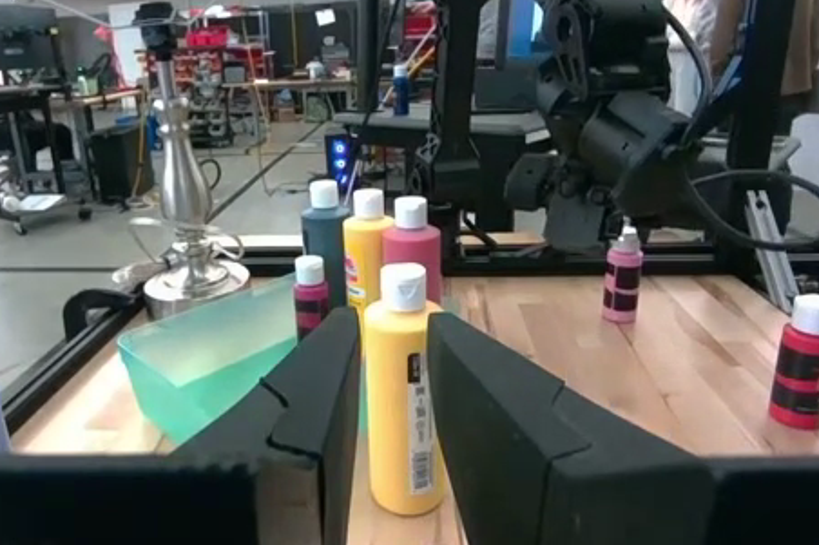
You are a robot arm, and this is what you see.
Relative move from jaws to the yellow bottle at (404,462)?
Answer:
The fingertips need to go 3.0 cm to the right, 20.6 cm down and 20.0 cm forward.
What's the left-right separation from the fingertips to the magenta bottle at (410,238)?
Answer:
It's 4.6 cm to the right.
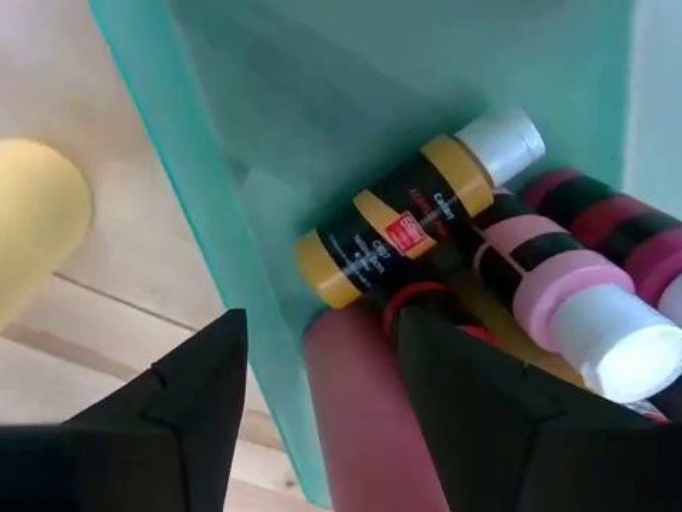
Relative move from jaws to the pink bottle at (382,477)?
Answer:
The fingertips need to go 1.8 cm to the right, 5.8 cm down and 1.3 cm forward.
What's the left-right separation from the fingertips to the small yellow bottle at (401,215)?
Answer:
It's 2.9 cm to the right.
